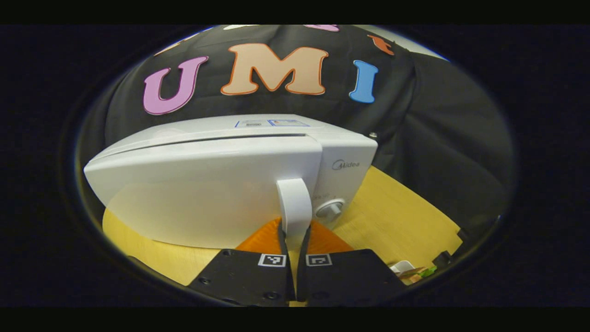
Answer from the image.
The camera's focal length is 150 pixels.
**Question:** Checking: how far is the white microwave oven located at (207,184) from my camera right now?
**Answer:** 104 mm

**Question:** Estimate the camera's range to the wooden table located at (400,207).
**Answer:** 327 mm

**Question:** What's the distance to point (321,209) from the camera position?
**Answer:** 168 mm

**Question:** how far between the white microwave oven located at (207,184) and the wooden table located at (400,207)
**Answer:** 450 mm

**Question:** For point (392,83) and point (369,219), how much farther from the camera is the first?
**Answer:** 185 mm

